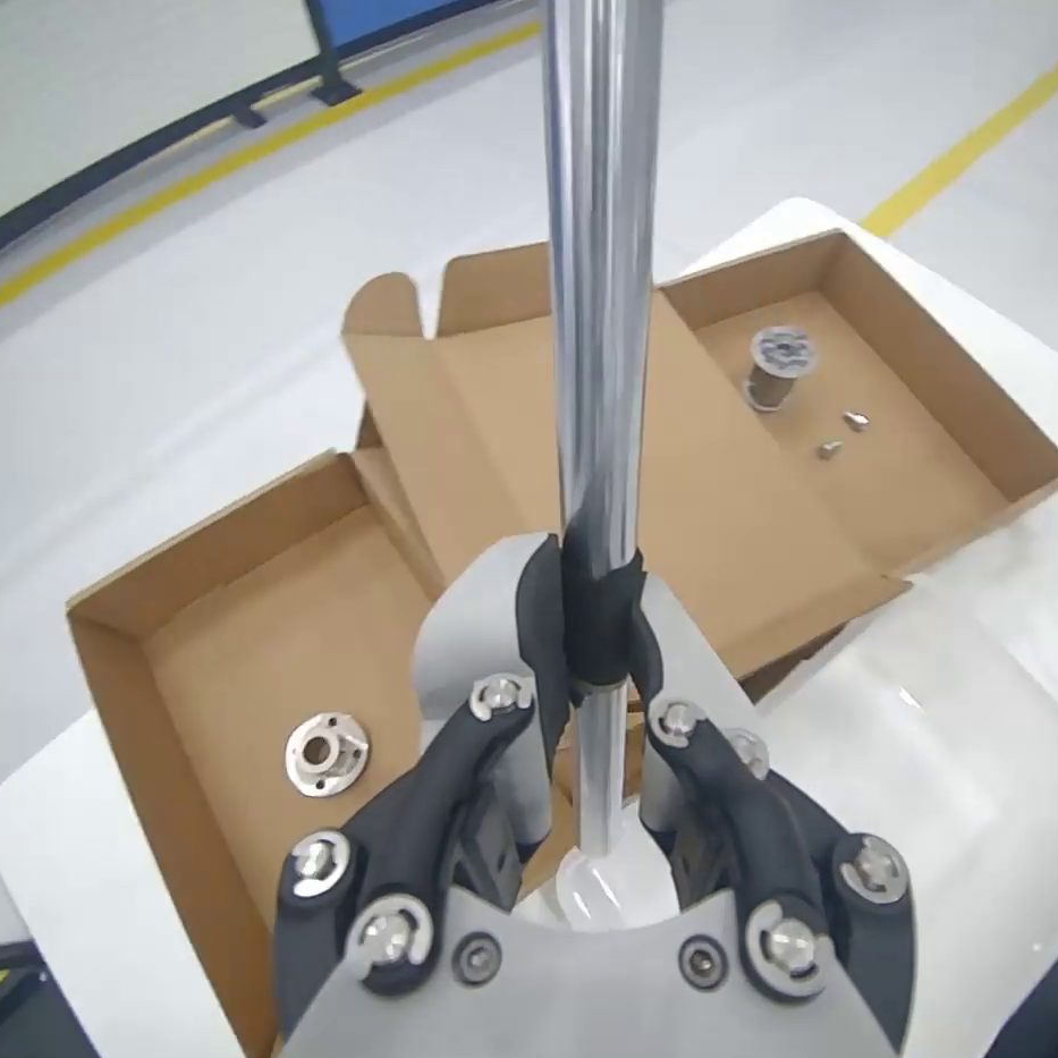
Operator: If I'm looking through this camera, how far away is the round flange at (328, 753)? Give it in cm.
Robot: Approximately 38.2 cm
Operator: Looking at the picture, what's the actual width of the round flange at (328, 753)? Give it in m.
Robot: Approximately 0.060 m
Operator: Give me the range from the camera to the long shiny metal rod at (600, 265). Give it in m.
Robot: Approximately 0.086 m
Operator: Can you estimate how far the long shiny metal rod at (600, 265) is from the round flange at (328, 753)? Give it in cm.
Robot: Approximately 38.4 cm
